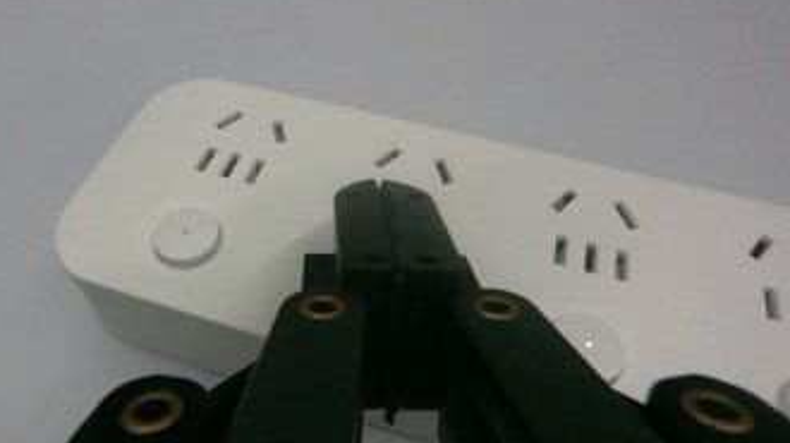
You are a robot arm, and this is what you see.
1. Is the round button seen at (185,235) closer to the right or left edge of the photo?
[1] right
[2] left
[2] left
2. If a detector's box for the power strip seen at (685,278) landed squarely on the round button seen at (185,235), is the box displaced to the right or left of where it belongs?
[1] left
[2] right
[1] left
